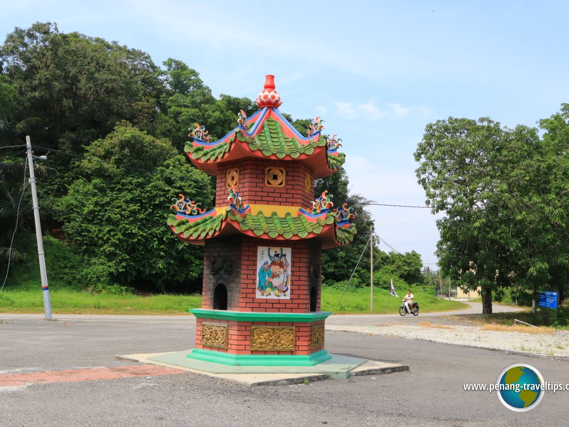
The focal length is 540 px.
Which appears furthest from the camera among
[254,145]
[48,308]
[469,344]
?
[48,308]

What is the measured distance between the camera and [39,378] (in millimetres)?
8882

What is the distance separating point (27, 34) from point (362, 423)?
4458 centimetres

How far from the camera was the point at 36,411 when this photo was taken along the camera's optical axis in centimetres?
674

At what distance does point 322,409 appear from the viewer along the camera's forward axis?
295 inches

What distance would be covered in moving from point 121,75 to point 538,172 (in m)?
31.2

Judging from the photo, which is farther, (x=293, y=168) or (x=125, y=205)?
(x=125, y=205)

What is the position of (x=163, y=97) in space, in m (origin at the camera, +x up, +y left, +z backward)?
(10.33, 10.78, -47.96)

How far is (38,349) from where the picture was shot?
13.0 m

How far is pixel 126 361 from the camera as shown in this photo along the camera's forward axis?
11156 millimetres

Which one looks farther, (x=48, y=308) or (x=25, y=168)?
(x=25, y=168)

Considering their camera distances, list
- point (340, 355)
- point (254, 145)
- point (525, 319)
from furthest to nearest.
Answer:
1. point (525, 319)
2. point (340, 355)
3. point (254, 145)

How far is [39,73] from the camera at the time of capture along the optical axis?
39.7 m

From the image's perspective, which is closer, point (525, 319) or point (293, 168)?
point (293, 168)

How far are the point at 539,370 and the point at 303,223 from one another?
651 cm

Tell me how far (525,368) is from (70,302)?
85.3 feet

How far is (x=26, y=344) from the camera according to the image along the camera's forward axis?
1407 centimetres

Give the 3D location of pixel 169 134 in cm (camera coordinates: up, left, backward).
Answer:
(640, 933, -4350)

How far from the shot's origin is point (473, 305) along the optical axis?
64790 mm

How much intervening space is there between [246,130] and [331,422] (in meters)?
6.22

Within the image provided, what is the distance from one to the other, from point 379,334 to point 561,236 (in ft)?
48.3

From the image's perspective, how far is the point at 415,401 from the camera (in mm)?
8317

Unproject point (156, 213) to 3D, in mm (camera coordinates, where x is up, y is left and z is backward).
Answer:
(0, 8930, -37476)
